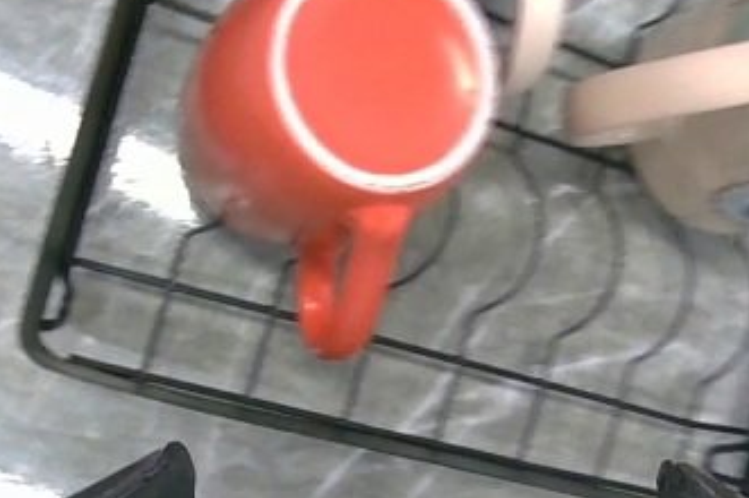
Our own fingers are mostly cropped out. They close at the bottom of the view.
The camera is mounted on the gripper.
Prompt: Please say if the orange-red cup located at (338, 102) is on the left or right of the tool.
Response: left

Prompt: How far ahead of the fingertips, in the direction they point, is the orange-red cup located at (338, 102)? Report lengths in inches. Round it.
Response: 4 inches

